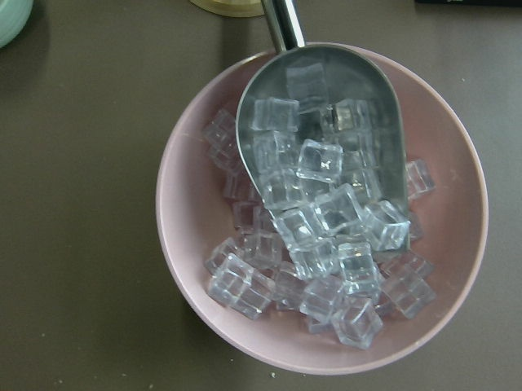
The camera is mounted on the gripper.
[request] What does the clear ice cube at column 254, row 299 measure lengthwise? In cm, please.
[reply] 2.9 cm
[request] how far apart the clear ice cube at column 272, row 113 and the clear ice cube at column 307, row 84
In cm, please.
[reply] 3.0 cm
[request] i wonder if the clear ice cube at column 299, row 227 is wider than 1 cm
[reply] yep
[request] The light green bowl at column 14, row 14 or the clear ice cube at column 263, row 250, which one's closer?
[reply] the clear ice cube
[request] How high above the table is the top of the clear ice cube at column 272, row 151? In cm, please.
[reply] 9.0 cm
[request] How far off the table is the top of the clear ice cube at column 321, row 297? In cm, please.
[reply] 8.2 cm
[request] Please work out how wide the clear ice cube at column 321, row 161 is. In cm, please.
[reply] 2.7 cm
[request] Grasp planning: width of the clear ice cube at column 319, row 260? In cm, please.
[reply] 2.7 cm
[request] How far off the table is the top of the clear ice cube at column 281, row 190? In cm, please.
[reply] 9.1 cm
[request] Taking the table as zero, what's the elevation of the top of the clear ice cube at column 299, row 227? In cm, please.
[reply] 9.1 cm
